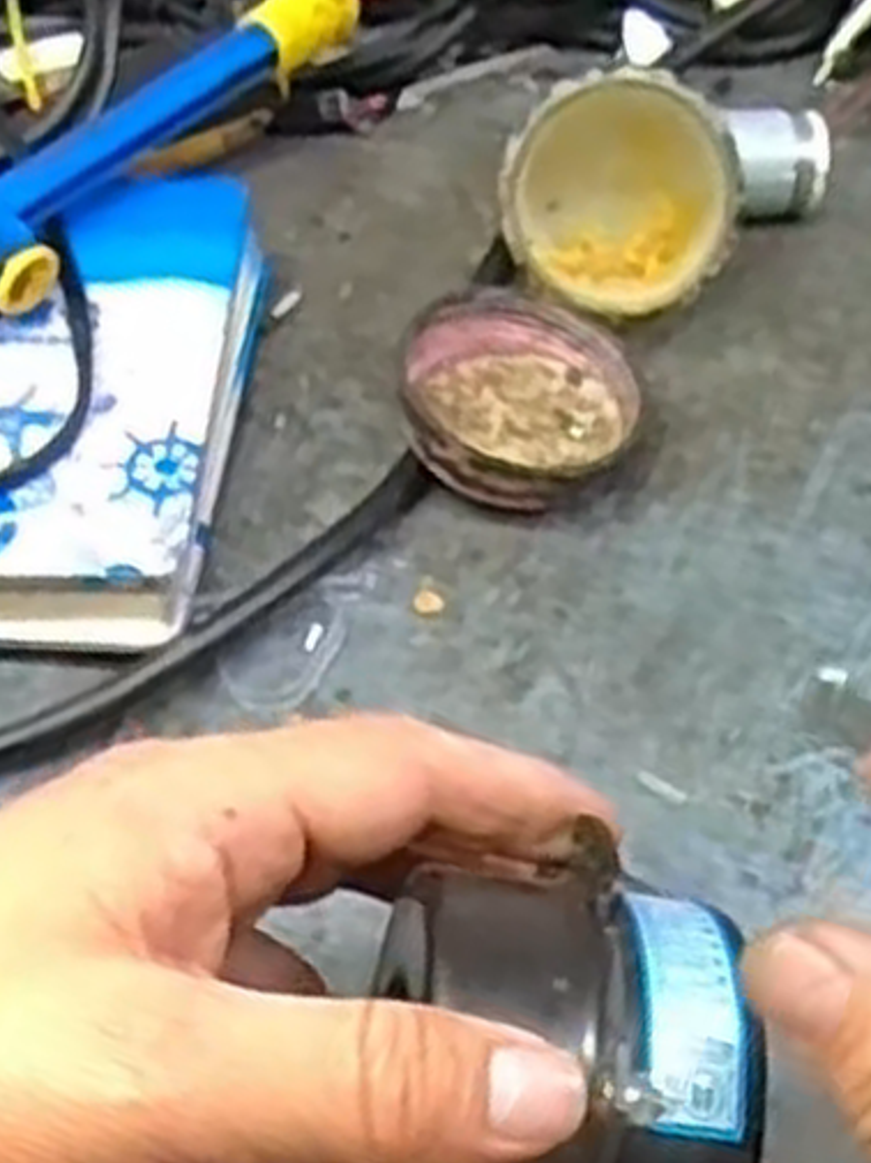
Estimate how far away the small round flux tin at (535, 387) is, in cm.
48.0
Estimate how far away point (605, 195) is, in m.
0.476
